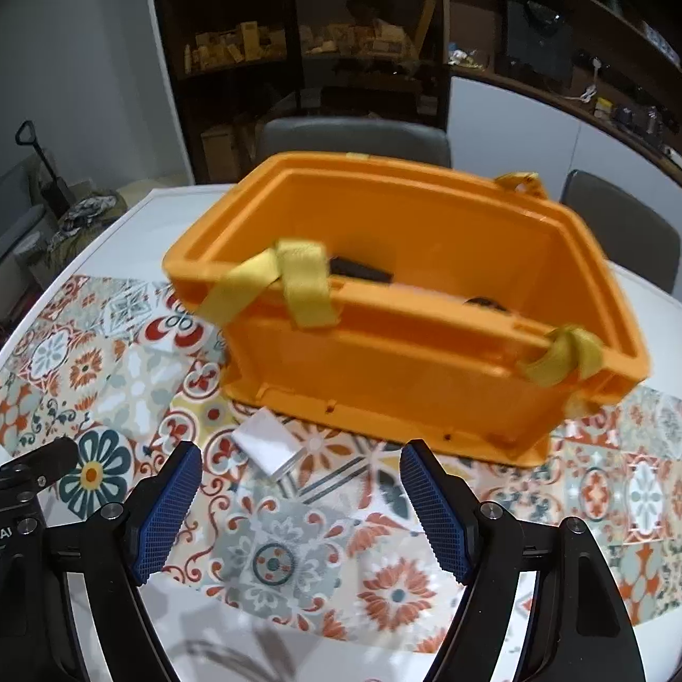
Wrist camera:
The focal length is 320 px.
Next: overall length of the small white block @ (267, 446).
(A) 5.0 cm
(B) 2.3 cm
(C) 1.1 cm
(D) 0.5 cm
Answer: A
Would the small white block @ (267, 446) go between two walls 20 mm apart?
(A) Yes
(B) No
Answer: B
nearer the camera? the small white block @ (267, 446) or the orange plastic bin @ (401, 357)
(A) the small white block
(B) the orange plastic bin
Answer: B
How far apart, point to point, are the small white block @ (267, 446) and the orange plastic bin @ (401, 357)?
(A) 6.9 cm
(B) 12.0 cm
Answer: B
